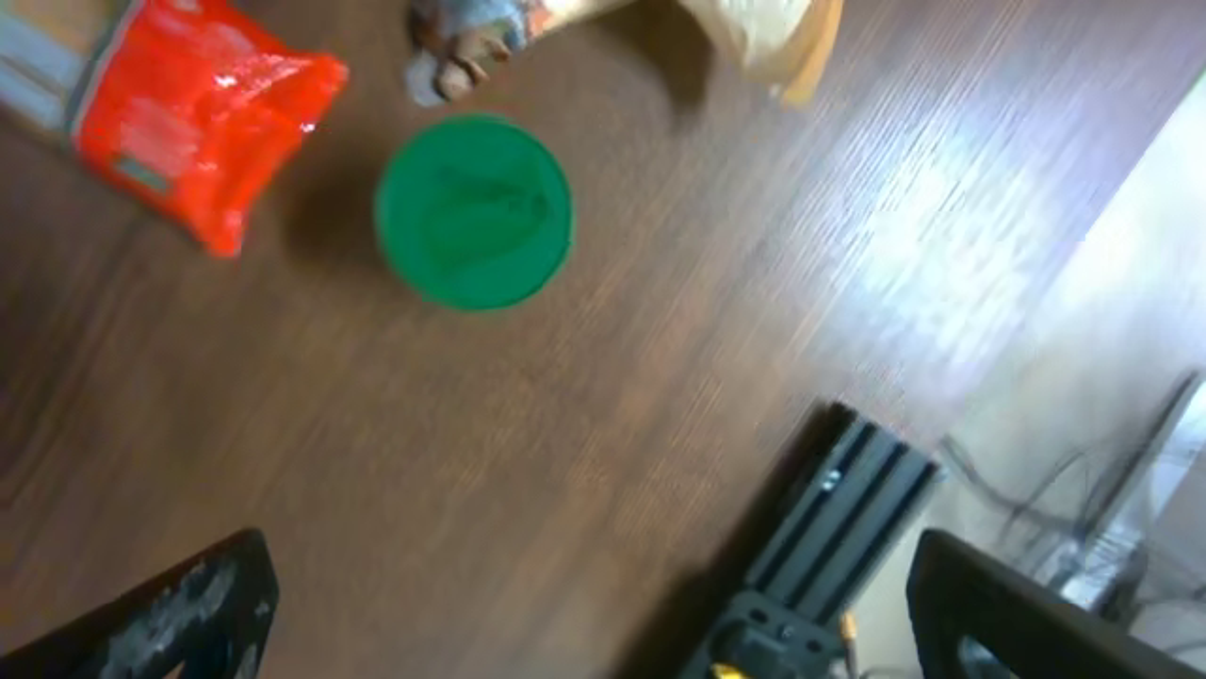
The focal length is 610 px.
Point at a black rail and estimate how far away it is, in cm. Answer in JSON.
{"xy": [828, 519], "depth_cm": 30.5}
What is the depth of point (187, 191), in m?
0.25
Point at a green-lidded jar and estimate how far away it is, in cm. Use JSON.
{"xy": [472, 214], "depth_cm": 20.5}
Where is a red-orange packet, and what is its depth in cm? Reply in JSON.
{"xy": [198, 104], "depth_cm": 24.3}
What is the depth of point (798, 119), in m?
0.29
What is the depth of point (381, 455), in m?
0.30
